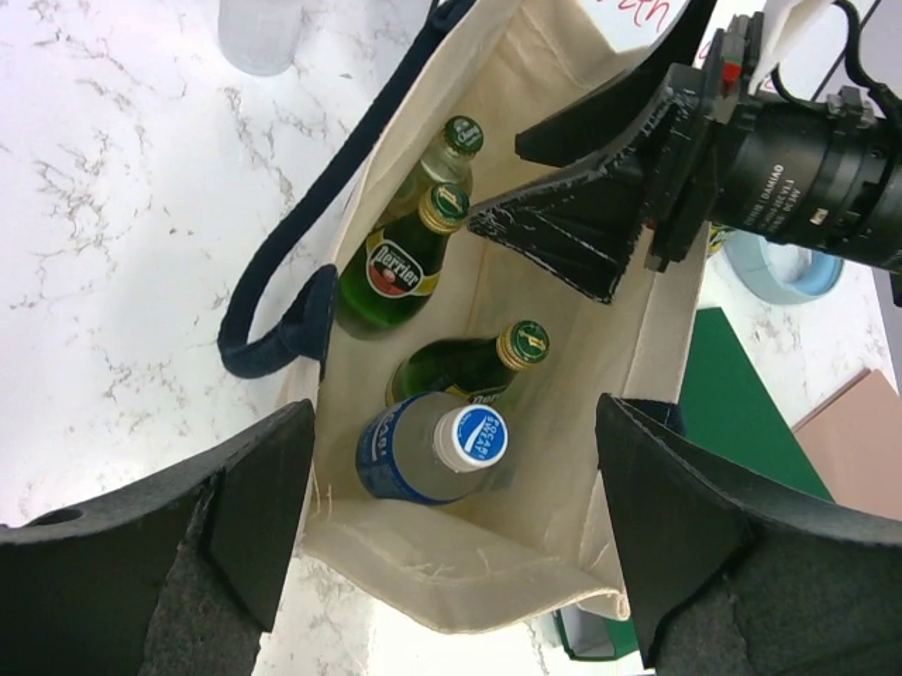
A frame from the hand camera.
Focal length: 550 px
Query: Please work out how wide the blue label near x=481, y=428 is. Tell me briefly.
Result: Somewhere near 24 millimeters.
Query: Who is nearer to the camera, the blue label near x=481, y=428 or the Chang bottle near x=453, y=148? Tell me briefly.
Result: The blue label is the nearer one.
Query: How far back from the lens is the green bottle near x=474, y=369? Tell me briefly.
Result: Somewhere near 345 millimeters.
